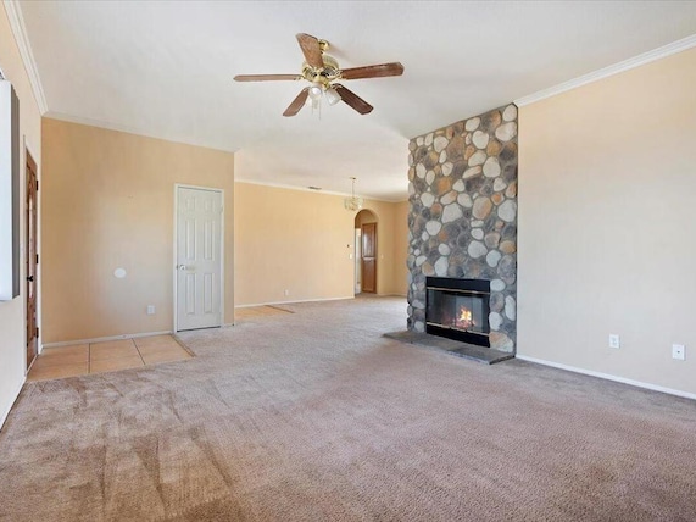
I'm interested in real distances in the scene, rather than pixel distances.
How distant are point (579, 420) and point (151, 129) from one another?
528cm

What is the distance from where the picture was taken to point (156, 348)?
4068mm

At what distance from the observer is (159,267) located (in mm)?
4756

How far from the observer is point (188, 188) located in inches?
196

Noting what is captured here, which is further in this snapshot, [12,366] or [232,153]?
[232,153]

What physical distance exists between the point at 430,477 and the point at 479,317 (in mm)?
2822

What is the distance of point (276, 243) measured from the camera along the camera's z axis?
7.95 m

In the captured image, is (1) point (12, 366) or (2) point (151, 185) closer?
(1) point (12, 366)

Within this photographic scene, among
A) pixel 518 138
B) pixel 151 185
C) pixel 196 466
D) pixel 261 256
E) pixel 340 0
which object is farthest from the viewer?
pixel 261 256

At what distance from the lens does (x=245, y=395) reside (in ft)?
9.03

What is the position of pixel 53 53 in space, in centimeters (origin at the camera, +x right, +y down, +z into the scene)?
(-238, -167, 280)

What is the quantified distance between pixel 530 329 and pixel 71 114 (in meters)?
5.61

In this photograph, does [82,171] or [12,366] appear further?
[82,171]

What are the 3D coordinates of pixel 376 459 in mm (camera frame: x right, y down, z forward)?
(145, 1047, 1918)

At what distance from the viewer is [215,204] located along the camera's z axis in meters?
5.20

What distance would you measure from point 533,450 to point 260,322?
4463 millimetres

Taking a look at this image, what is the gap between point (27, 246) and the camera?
3190mm

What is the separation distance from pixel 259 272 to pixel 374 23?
593cm

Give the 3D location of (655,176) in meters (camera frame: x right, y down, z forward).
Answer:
(2.47, -0.68, 3.04)

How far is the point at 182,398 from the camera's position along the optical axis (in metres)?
2.65

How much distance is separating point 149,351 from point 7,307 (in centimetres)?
170

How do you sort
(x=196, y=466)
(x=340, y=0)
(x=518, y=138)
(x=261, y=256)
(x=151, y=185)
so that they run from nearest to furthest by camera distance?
(x=196, y=466), (x=340, y=0), (x=518, y=138), (x=151, y=185), (x=261, y=256)

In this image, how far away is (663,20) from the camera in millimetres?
2581
